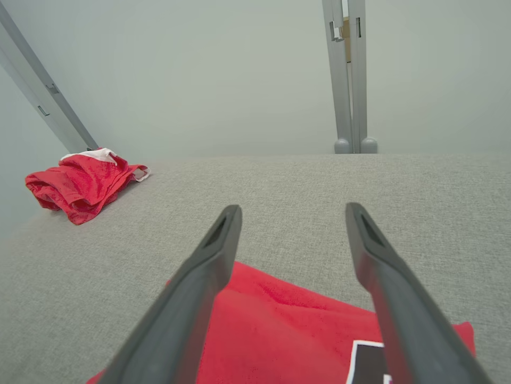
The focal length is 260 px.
true width of the garment at pixel [79, 185]: 15.8cm.
the garment at pixel [79, 185] camera distance: 40.5cm.
